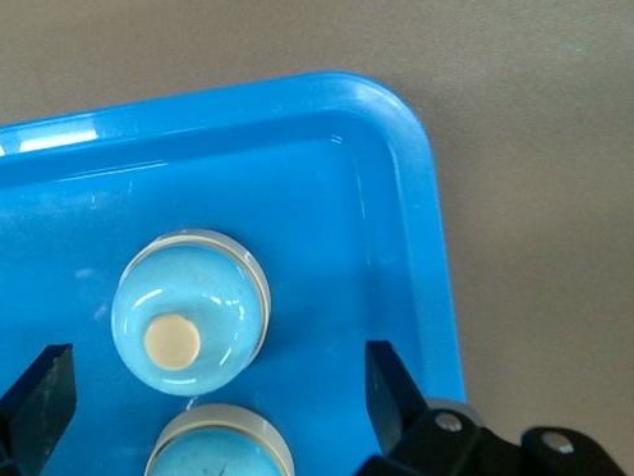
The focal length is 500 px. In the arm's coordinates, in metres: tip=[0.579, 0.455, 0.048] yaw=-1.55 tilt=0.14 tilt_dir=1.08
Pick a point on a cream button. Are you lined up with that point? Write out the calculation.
Cream button: pixel (170, 338)
Going straight down, the gripper lands at: (226, 335)
Error right in the picture ≈ -0.018 m
Error up in the picture ≈ 0.001 m
Picture right, in the arm's axes = (cos(yaw), sin(yaw)) = (cos(-1.55), sin(-1.55)) = (0.021, -1.000)
Picture up, in the arm's axes = (-sin(yaw), cos(yaw)) = (1.000, 0.021)
Move = error right × picture right + error up × picture up = -0.018 × (0.021, -1.000) + 0.001 × (1.000, 0.021) = (0.001, 0.018) m
Goal = tip + move = (0.579, 0.455) + (0.001, 0.018) = (0.580, 0.473) m
Distance to move = √(0.001² + 0.018²) = 0.018 m
Lined up (within 0.02 m)? 0.018 < 0.02, so yes
